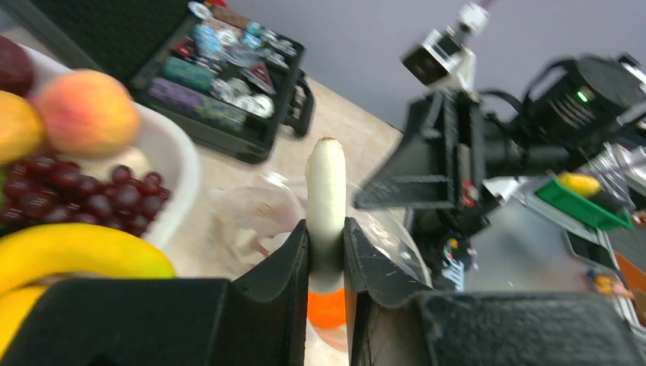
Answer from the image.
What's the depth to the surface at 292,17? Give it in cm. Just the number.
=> 71.4
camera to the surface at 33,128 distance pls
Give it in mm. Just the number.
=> 272
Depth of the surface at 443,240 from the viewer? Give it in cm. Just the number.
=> 57.5
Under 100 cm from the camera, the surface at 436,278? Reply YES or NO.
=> YES
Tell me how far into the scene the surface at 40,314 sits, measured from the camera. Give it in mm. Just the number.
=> 32
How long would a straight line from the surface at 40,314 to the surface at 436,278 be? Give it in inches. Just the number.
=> 23.1
